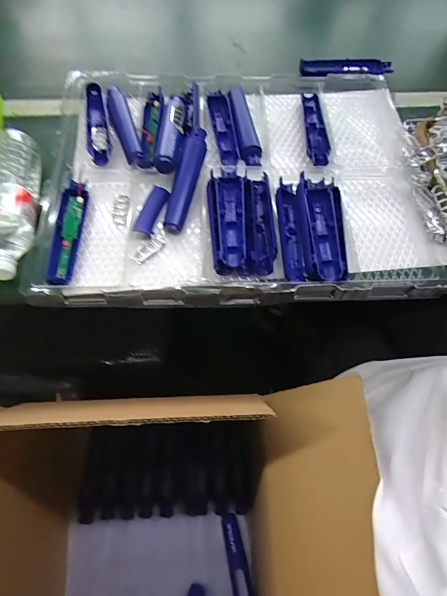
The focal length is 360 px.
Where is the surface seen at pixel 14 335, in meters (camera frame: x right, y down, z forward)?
(-0.534, 0.095, 0.929)

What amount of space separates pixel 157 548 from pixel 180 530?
5.3 cm

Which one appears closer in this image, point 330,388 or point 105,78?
point 330,388

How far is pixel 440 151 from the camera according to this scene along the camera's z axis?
52.0cm

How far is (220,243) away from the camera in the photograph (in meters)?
0.49

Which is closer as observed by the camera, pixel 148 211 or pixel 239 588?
pixel 148 211

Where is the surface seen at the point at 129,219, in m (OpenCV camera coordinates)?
(-0.138, -0.115, 0.536)

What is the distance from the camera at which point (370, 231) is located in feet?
1.72

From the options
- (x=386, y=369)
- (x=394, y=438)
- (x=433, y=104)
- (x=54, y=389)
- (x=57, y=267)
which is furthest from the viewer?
(x=54, y=389)

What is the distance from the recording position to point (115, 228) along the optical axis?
53.4cm

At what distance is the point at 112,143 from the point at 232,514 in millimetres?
720

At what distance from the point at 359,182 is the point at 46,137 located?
19.35 inches

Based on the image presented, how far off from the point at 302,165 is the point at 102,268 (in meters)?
0.35

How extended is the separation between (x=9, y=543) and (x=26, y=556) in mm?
50

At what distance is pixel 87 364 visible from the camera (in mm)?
1014

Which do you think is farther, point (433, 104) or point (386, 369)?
point (433, 104)

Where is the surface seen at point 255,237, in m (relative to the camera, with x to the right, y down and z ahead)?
(0.044, -0.084, 0.505)

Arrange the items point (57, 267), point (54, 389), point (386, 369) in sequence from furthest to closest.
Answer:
1. point (54, 389)
2. point (386, 369)
3. point (57, 267)

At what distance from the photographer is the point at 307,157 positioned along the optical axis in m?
0.59

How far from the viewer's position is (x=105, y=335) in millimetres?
993

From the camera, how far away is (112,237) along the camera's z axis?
20.78 inches

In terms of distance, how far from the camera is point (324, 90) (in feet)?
2.07

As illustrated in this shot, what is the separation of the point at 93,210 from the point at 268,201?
261 millimetres
